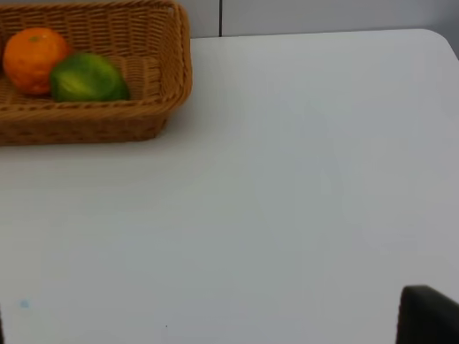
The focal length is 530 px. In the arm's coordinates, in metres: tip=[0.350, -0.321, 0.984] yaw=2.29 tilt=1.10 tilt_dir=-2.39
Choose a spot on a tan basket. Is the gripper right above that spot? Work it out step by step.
Tan basket: at (33, 127)
Spot straight below the gripper: below the image
Error right in the image ≈ -0.158 m
Error up in the image ≈ 0.318 m
Image right, in the arm's axes = (cos(yaw), sin(yaw)) = (cos(2.29), sin(2.29)) = (-0.659, 0.752)
Image up, in the arm's axes = (-sin(yaw), cos(yaw)) = (-0.752, -0.659)
Move = error right · image right + error up · image up = -0.158 · (-0.659, 0.752) + 0.318 · (-0.752, -0.659) = (-0.135, -0.328) m
New position = tip + move = (0.350, -0.321) + (-0.135, -0.328) = (0.215, -0.649) m
Distance to move = √((-0.135)² + (-0.328)²) = 0.355 m
Lined up (within 0.02 m)? 0.355 ≥ 0.02, so no
